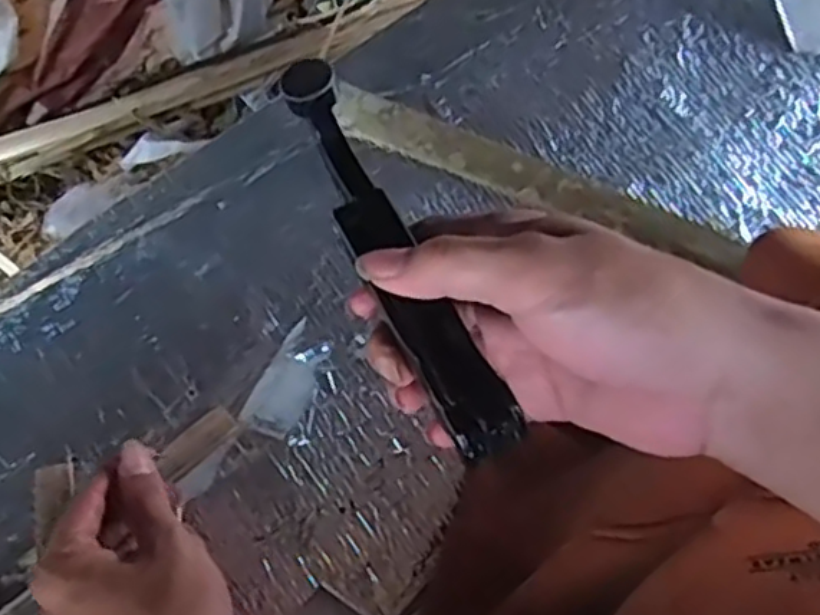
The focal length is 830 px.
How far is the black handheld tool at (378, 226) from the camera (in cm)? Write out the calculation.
Edges: (289, 68), (500, 450)
True size parallel to the image plane ≈ 14.9 cm
Size in the image = √((500 − 289)² + (450 − 68)²) = 436 px
Depth = focal length × true size / size in the image = 830 × 14.9 / 436 = 28.4 cm
